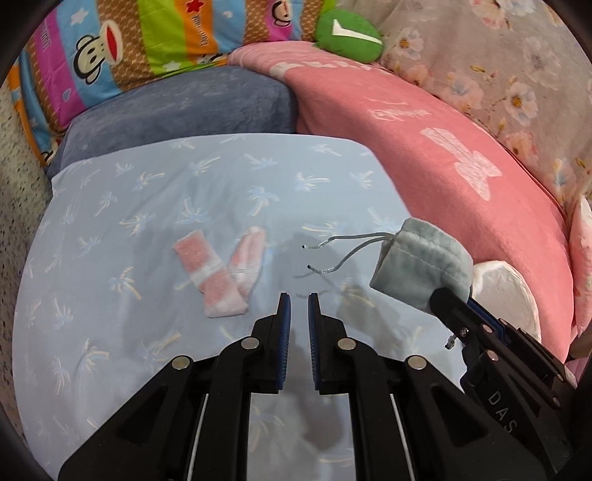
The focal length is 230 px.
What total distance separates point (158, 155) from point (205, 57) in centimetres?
67.0

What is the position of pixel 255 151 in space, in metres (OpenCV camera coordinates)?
(-0.075, -0.149, 0.347)

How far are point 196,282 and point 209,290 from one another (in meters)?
0.021

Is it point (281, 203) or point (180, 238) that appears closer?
point (180, 238)

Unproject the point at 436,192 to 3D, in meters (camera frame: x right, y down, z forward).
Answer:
(0.266, -0.096, 0.384)

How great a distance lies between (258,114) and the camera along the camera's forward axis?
58.3 centimetres

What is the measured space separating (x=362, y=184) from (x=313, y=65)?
1.842 feet

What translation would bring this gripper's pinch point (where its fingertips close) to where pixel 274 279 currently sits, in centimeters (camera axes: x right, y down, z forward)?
(-2.7, 0.5, 10.3)

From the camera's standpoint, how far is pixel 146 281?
0.204 metres

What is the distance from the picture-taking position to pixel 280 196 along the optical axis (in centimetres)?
29.9

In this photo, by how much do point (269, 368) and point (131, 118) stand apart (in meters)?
0.627

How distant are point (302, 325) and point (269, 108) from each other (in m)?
0.620

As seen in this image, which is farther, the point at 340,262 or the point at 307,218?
the point at 307,218

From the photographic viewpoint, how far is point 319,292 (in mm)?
234

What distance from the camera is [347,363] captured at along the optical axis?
2.76 inches

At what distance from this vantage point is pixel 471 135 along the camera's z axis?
21.25 inches

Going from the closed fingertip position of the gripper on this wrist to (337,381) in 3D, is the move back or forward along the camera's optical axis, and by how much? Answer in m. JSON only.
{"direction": "back", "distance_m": 0.068}

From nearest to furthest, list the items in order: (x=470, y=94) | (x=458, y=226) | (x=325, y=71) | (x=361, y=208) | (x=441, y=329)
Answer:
1. (x=441, y=329)
2. (x=361, y=208)
3. (x=458, y=226)
4. (x=325, y=71)
5. (x=470, y=94)

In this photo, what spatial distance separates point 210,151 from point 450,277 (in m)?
0.364

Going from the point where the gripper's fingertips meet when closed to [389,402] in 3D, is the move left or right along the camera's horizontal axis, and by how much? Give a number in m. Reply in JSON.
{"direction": "right", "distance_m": 0.024}

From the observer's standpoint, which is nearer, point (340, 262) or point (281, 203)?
point (340, 262)

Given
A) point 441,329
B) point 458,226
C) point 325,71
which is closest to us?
point 441,329

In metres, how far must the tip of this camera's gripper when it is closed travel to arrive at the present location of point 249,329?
0.098

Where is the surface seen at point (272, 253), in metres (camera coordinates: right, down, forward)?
(-0.032, 0.013, 0.250)

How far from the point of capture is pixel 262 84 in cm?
56.9

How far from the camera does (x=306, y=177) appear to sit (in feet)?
1.082

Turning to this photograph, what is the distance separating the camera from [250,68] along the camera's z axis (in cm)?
64.3
